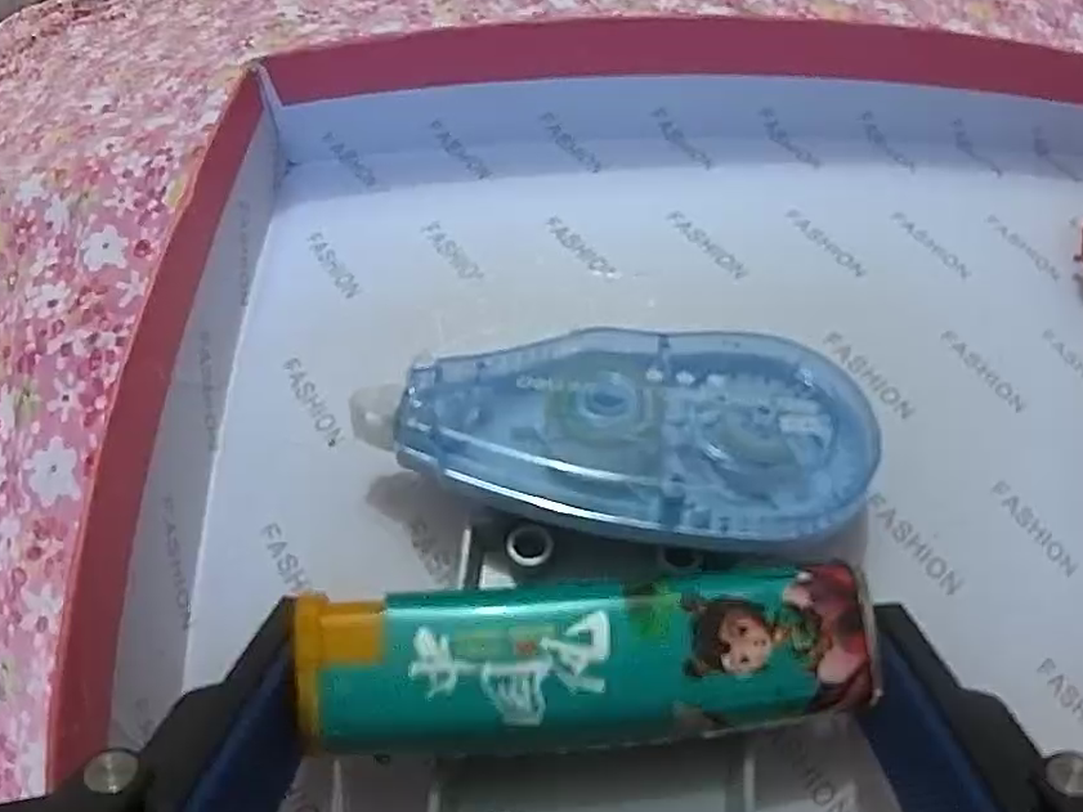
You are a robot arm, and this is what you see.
Question: In a mirror-image copy of this picture, where would the green lighter at (582, 660) be relative to the red-rimmed box lid at (143, 346): left or right?
Answer: Left.

Question: If the photo were rotated 90 degrees clockwise, which would be further left: the red-rimmed box lid at (143, 346) or the green lighter at (582, 660)?
Answer: The green lighter.

Question: If the green lighter at (582, 660) stays put and the red-rimmed box lid at (143, 346) is nudged sideways toward it, is the red-rimmed box lid at (143, 346) nudged right or left?
Answer: Right.

Question: Measuring in pixels up from the bottom edge of the photo, is the red-rimmed box lid at (143, 346) at a greater height than the green lighter at (582, 660)?
Answer: Yes.

